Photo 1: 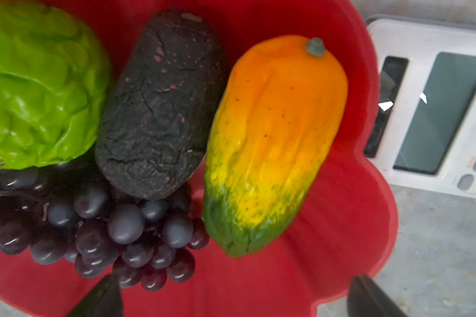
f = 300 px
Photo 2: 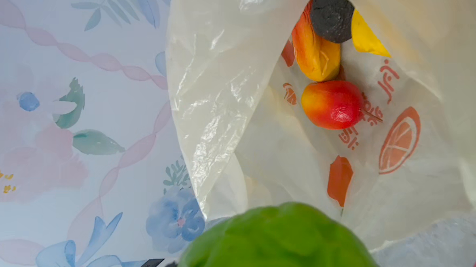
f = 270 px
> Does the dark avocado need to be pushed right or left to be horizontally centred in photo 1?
right
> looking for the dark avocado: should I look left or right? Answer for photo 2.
right
